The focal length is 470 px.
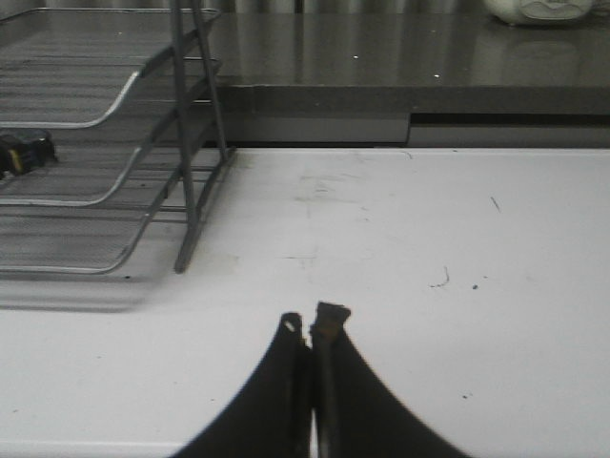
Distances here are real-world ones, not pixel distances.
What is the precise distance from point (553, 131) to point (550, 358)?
424 millimetres

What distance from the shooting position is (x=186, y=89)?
0.49 metres

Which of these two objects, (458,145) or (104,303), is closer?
(104,303)

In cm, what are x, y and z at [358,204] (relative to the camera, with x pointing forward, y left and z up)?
(55.9, -6.8, 1.6)

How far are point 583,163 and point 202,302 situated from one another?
1.781 feet

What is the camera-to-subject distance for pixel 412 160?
65.7 centimetres

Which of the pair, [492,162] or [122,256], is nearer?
[122,256]

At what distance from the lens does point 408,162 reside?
65.1 centimetres

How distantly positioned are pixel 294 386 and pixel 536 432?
0.29 meters

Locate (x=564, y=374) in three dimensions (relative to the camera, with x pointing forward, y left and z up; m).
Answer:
(0.344, -0.191, -0.113)

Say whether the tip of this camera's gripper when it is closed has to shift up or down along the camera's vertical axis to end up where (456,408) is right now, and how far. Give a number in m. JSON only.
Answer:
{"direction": "down", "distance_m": 0.097}

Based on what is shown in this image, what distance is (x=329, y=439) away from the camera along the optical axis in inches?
2.59

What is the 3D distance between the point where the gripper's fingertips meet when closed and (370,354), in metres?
0.26

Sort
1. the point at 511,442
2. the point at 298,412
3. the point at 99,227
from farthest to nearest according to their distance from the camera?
the point at 99,227
the point at 511,442
the point at 298,412

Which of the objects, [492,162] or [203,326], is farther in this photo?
[492,162]

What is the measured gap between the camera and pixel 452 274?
1.457 feet

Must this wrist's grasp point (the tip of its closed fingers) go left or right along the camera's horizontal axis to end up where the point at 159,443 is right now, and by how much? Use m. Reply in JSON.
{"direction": "left", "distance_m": 0.094}

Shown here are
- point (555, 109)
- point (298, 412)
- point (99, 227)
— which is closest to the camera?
point (298, 412)

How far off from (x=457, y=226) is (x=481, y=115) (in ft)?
0.75

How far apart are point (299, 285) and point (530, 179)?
35.7 centimetres

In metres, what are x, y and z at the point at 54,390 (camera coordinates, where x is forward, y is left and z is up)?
(0.337, 0.176, -0.123)

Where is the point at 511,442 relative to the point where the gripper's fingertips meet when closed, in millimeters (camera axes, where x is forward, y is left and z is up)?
(183, -129, -110)

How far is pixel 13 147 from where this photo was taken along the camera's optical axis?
1.338 ft

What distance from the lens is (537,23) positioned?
0.95m

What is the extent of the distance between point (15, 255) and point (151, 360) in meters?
0.22

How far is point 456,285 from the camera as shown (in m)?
0.43

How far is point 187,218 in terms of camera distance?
1.592ft
